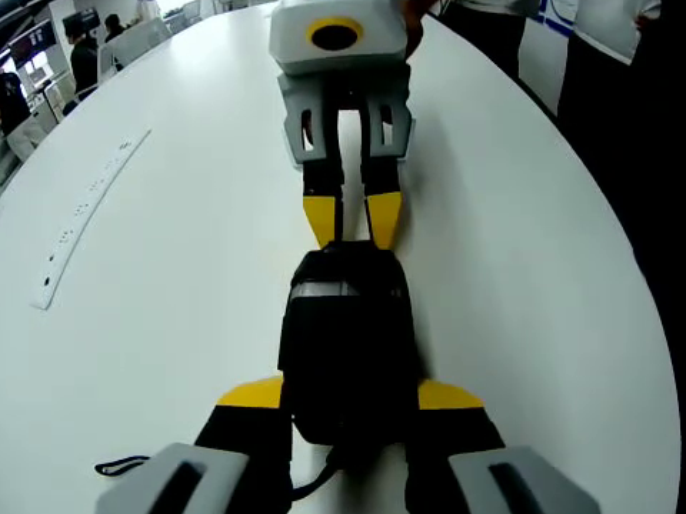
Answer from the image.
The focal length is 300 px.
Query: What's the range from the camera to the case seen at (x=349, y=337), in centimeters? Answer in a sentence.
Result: The case seen at (x=349, y=337) appears at a camera distance of 8.9 cm.
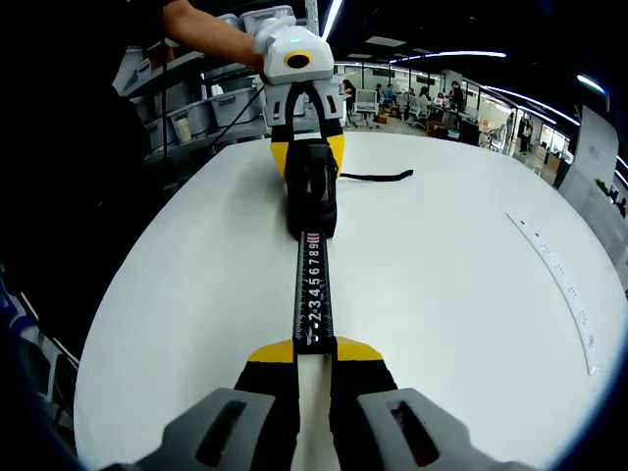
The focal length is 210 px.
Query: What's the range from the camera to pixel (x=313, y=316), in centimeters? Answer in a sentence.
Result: Pixel (x=313, y=316) appears at a camera distance of 13.1 cm.
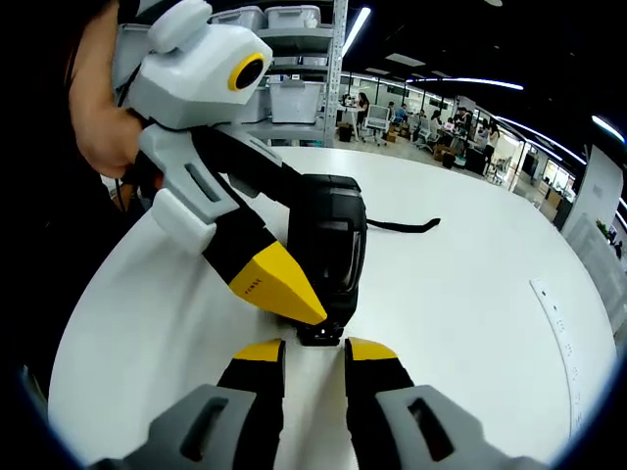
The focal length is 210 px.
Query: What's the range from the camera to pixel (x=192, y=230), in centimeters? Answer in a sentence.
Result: Pixel (x=192, y=230) appears at a camera distance of 7.3 cm.
